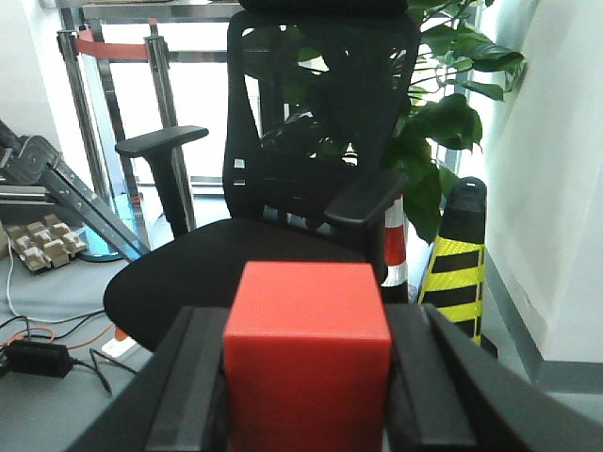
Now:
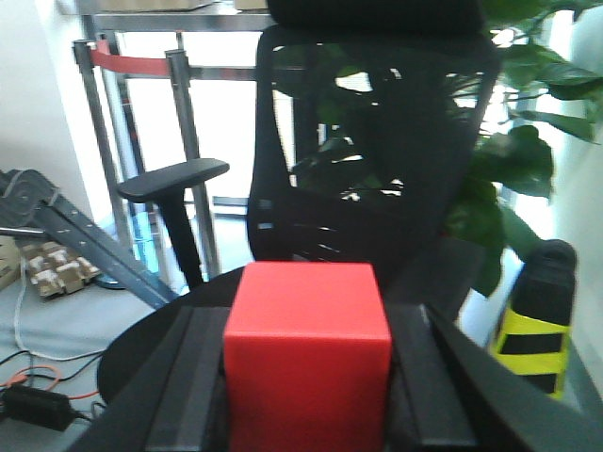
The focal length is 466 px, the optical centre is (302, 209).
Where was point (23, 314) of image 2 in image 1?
[14, 286]
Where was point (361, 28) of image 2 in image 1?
[314, 12]
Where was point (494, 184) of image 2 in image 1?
[427, 140]
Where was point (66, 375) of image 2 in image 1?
[61, 333]
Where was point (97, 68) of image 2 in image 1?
[80, 55]
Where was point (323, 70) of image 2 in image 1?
[286, 50]
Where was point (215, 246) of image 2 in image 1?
[194, 215]
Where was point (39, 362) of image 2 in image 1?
[34, 324]
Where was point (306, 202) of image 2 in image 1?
[274, 160]
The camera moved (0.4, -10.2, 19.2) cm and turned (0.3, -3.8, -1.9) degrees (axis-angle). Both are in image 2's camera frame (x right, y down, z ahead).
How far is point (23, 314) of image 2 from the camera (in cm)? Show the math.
Same point in image 1: (14, 286)
Lens distortion: small
Without the rotation = (14, 286) rotated by (-0.3, 3.8, 1.9) degrees = (53, 277)
Parallax in y = 277 - 314 = -37 px
Pixels from centre = 277 - 209 = 68 px
Depth = (focal length * move down - pixels from centre * move ahead) / parallax = (466 * (-10.2) - 68 * 19.2) / (-37) = (-4753.2 - 1305.6) / (-37) = -6058.8 / (-37) = 163.8 cm
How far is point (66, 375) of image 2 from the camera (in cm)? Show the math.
Same point in image 1: (61, 333)
Lens distortion: small
Without the rotation = (61, 333) rotated by (-0.3, 3.8, 1.9) degrees = (95, 324)
Parallax in y = 324 - 375 = -51 px
Pixels from centre = 324 - 209 = 115 px
Depth = (focal length * move down - pixels from centre * move ahead) / parallax = (466 * (-10.2) - 115 * 19.2) / (-51) = (-4753.2 - 2208) / (-51) = -6961.2 / (-51) = 136.5 cm
